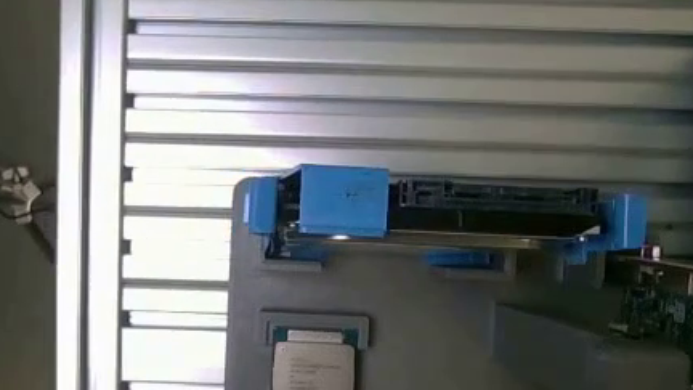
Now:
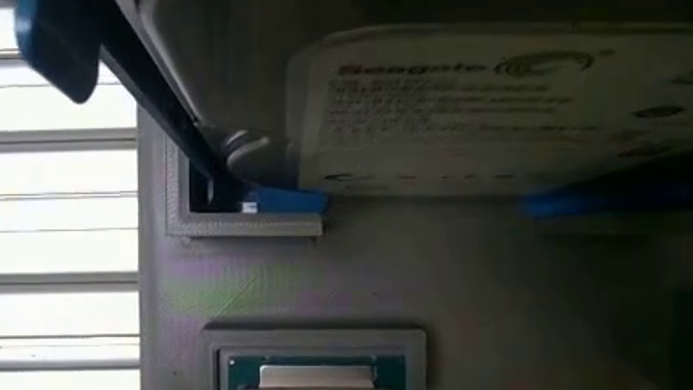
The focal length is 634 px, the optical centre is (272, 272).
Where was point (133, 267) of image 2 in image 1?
[226, 279]
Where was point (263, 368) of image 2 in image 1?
[290, 331]
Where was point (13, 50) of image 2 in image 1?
[169, 166]
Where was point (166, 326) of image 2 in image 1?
[241, 309]
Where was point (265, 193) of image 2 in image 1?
[294, 248]
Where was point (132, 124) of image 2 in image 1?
[228, 206]
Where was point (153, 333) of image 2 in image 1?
[235, 311]
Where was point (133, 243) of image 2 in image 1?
[227, 268]
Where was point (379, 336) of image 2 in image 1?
[346, 319]
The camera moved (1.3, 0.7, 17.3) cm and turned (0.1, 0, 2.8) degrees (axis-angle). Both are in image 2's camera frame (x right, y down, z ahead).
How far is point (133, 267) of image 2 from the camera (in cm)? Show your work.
Same point in image 1: (226, 279)
Lens distortion: small
With the camera's turn undone = (226, 279) rotated by (-0.1, 0, -2.8) degrees = (226, 282)
Parallax in x = 226 - 133 = 93 px
Pixels from centre = 226 - 272 = -46 px
Depth = (focal length * move right - pixels from centre * move ahead) / parallax = (634 * 1.3 - (-46) * 17.3) / 93 = (824.2 - (-795.8)) / 93 = 1620 / 93 = 17.4 cm
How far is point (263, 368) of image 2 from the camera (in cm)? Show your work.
Same point in image 1: (290, 331)
Lens distortion: small
With the camera's turn undone = (290, 331) rotated by (-0.1, 0, -2.8) degrees = (293, 331)
Parallax in y = 331 - 368 = -37 px
Pixels from centre = 331 - 272 = 59 px
Depth = (focal length * move down - pixels from centre * move ahead) / parallax = (634 * 0.7 - 59 * 17.3) / (-37) = (443.8 - 1020.7) / (-37) = -576.9 / (-37) = 15.6 cm
